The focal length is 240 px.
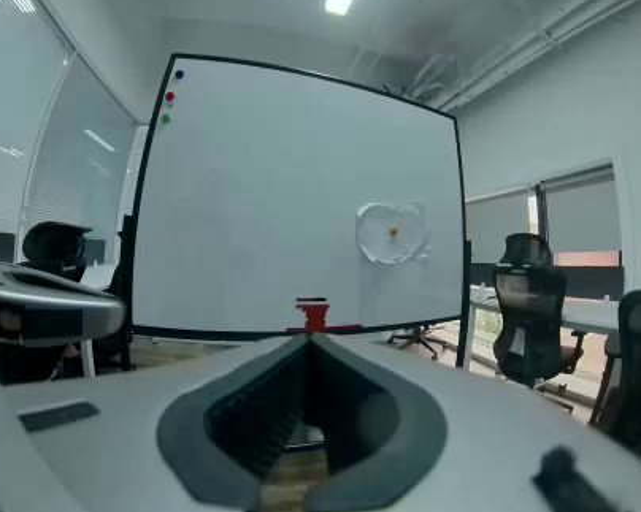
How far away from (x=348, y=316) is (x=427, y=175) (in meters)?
0.611

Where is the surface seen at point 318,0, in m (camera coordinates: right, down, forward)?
(0.009, -2.514, 1.589)

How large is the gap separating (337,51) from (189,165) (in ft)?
9.163

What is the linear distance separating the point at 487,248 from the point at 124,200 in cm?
398.0

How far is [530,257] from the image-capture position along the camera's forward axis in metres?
1.143

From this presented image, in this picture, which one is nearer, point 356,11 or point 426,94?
point 356,11

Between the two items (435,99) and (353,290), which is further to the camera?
(435,99)

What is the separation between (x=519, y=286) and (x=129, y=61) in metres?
4.000

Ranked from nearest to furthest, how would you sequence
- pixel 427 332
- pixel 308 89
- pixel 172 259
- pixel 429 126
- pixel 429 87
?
pixel 172 259 < pixel 308 89 < pixel 429 126 < pixel 429 87 < pixel 427 332

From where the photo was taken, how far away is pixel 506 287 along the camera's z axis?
4.433 feet

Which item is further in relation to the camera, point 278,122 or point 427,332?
point 427,332

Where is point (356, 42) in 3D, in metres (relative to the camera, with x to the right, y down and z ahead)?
(0.449, -2.445, 2.103)

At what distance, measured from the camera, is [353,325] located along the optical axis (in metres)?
0.784

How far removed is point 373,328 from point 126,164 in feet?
9.264

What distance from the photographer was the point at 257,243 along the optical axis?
26.88 inches

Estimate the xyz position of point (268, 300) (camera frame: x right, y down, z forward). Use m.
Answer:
(-0.150, 0.133, 0.700)

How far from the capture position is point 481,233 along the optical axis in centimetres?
247.8

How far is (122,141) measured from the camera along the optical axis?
1861 millimetres

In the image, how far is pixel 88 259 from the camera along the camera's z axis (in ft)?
5.500

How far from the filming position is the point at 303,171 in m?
0.715

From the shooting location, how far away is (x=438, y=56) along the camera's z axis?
6.497 ft

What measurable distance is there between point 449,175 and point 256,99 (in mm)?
814

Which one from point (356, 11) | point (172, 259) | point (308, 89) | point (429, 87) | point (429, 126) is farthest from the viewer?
point (429, 87)
